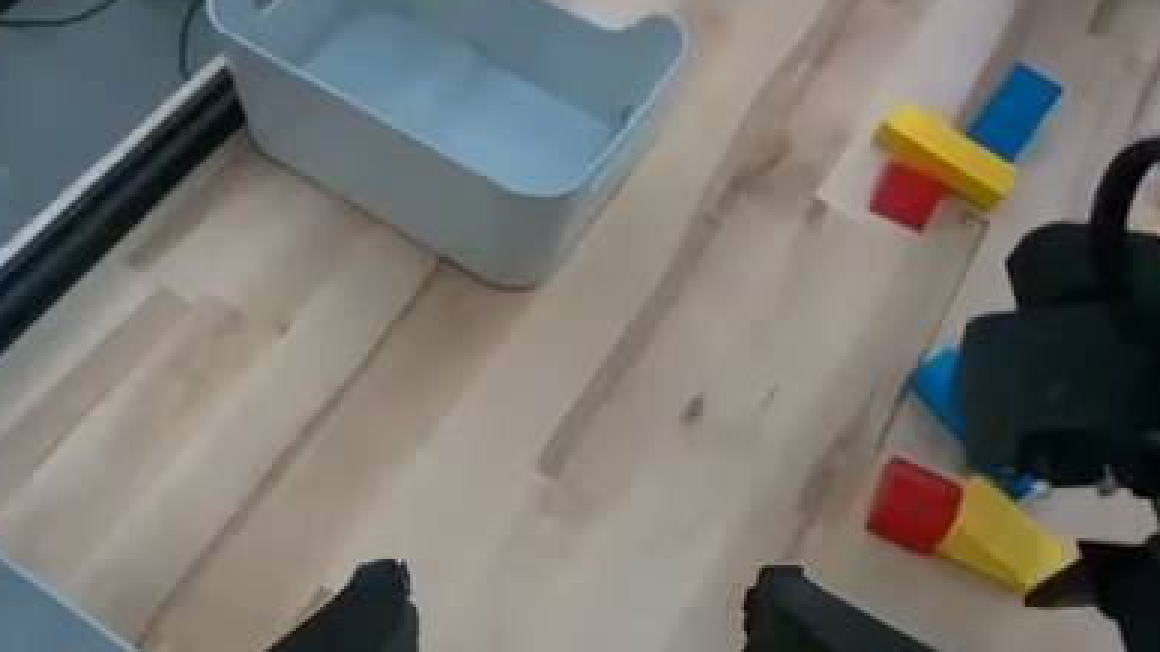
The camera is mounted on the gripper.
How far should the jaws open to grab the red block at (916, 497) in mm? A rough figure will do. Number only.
34
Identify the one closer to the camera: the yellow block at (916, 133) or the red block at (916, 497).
red block
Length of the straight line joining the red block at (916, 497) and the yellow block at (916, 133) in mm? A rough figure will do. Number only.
222
